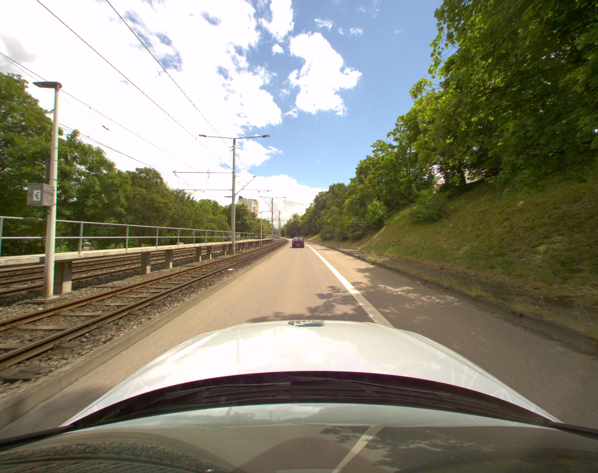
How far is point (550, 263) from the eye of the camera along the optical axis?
5713 mm

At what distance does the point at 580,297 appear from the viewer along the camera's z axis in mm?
4379

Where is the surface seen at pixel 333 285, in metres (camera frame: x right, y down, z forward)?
(0.95, 1.54, 6.96)

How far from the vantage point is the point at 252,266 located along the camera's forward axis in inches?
441

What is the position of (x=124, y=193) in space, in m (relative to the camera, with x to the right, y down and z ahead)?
(-17.50, -3.99, 21.90)

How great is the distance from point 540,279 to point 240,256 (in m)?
17.0

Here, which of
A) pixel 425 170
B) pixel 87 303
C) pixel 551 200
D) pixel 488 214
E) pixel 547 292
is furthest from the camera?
pixel 488 214

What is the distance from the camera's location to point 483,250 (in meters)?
7.89

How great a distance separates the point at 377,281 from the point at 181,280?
23.4 ft

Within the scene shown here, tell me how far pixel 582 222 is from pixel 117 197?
89.2ft

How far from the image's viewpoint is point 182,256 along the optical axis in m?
17.6

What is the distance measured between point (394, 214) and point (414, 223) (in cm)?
1276

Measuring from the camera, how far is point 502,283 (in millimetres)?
6068

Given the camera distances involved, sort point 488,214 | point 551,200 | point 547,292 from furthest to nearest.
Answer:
point 488,214 → point 551,200 → point 547,292

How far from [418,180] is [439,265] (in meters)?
13.6

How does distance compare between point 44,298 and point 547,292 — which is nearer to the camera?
point 547,292

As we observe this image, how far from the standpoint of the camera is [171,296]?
19.9 feet

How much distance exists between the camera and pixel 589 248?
216 inches

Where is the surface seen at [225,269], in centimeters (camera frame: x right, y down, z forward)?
(-370, 161, 1057)

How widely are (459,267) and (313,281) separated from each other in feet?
17.2

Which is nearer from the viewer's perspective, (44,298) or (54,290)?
(44,298)

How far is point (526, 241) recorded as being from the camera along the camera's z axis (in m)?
7.12

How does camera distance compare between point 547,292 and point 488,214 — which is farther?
point 488,214
